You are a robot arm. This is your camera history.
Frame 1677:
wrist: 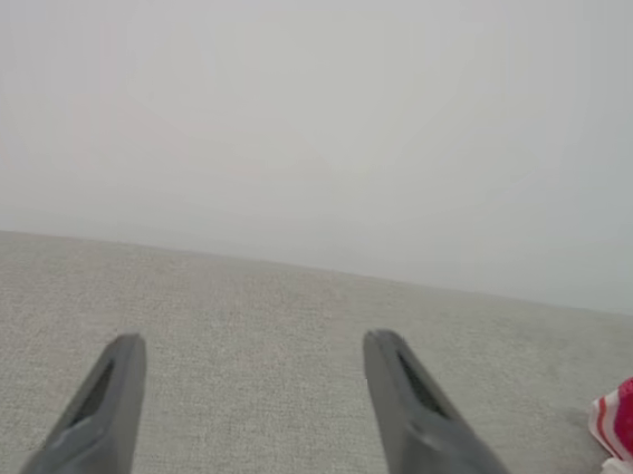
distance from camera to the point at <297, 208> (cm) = 67.0
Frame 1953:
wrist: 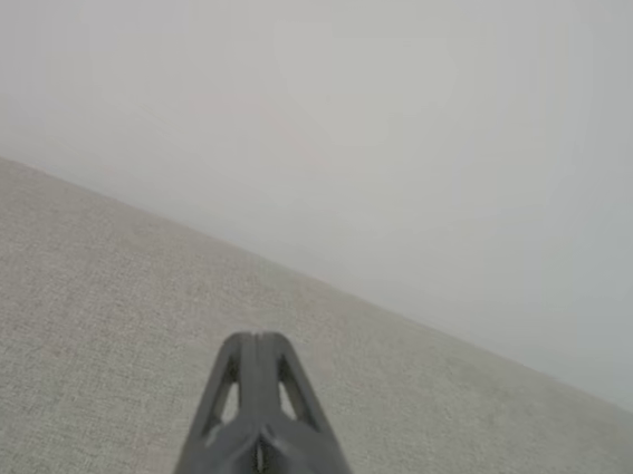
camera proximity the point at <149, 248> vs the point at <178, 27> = point at <149, 248>
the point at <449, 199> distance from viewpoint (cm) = 67.6
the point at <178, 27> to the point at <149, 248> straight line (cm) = 27.4
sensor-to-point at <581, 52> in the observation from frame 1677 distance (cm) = 63.3
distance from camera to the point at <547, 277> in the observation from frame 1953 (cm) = 73.4
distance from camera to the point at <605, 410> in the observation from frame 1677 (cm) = 33.2
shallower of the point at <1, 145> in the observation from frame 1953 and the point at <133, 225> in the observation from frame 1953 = point at <133, 225> in the observation from frame 1953
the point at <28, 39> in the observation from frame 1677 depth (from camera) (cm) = 55.7
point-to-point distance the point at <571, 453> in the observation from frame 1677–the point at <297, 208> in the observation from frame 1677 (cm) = 41.7
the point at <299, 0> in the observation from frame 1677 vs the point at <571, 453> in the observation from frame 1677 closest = point at <571, 453> in the observation from frame 1677
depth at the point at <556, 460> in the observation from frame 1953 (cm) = 40.0
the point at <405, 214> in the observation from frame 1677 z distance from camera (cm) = 69.1
